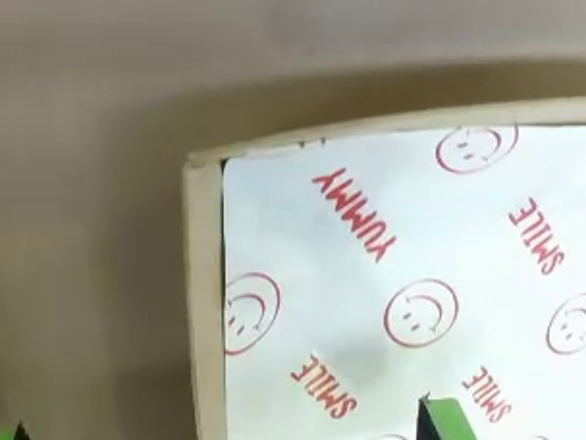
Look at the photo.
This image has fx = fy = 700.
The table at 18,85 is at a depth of 12.8 cm.
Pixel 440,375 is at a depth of 17.2 cm.
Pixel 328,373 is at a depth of 16.5 cm.
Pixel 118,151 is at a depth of 13.7 cm.
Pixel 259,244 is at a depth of 14.9 cm.
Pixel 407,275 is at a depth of 15.9 cm.
